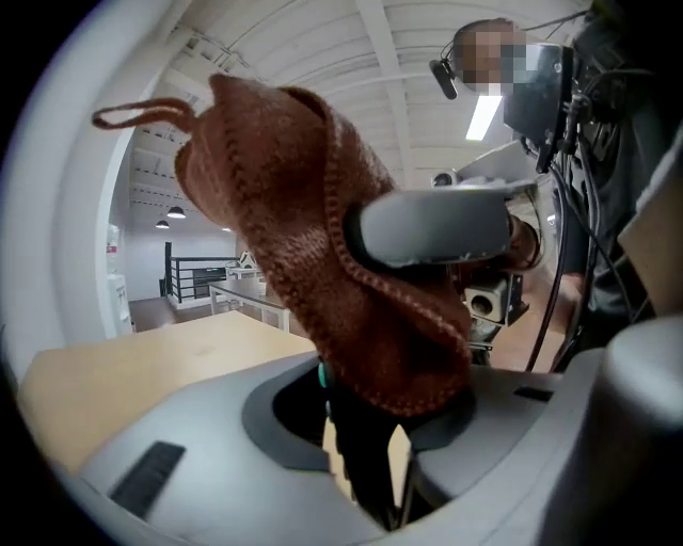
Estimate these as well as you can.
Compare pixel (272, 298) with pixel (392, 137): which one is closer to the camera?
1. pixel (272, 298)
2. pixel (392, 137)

1.

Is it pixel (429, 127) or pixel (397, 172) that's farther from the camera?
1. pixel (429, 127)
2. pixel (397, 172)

2.

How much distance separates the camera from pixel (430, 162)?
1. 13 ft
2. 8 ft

2.

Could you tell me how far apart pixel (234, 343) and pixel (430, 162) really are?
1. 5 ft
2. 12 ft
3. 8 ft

2.

